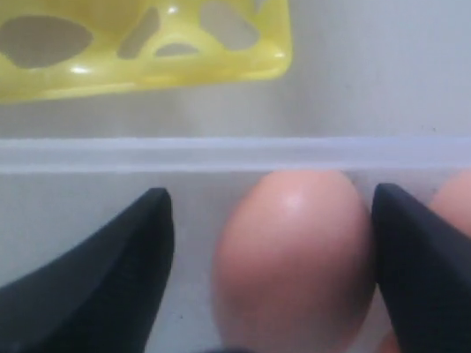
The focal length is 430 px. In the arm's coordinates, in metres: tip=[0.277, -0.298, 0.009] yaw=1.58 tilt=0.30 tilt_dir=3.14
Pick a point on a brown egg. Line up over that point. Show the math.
Brown egg: pixel (294, 275)
Spot straight below the gripper: (275, 252)
Gap right in the picture: about 0.005 m
Gap up in the picture: about -0.001 m
Picture right, in the arm's axes = (cos(yaw), sin(yaw)) = (cos(1.58), sin(1.58)) = (-0.009, 1.000)
Picture up, in the arm's axes = (-sin(yaw), cos(yaw)) = (-1.000, -0.009)
Move = gap right * picture right + gap up * picture up = 0.005 * (-0.009, 1.000) + (-0.001) * (-1.000, -0.009) = (0.001, 0.005) m
New position = tip + move = (0.277, -0.298) + (0.001, 0.005) = (0.278, -0.293) m
Length of the move = sqrt(0.001^2 + 0.005^2) = 0.005 m
Lined up already (within 0.02 m)? 0.005 < 0.02, so yes
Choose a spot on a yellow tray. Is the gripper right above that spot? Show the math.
Yellow tray: pixel (90, 18)
Spot straight below the gripper: (275, 252)
Gap right in the picture: about -0.055 m
Gap up in the picture: about 0.067 m
Picture right, in the arm's axes = (cos(yaw), sin(yaw)) = (cos(1.58), sin(1.58)) = (-0.009, 1.000)
Picture up, in the arm's axes = (-sin(yaw), cos(yaw)) = (-1.000, -0.009)
Move = gap right * picture right + gap up * picture up = -0.055 * (-0.009, 1.000) + 0.067 * (-1.000, -0.009) = (-0.067, -0.056) m
New position = tip + move = (0.277, -0.298) + (-0.067, -0.056) = (0.210, -0.354) m
Length of the move = sqrt((-0.067)^2 + (-0.056)^2) = 0.087 m
Lined up (within 0.02 m)? 0.087 >= 0.02, so no
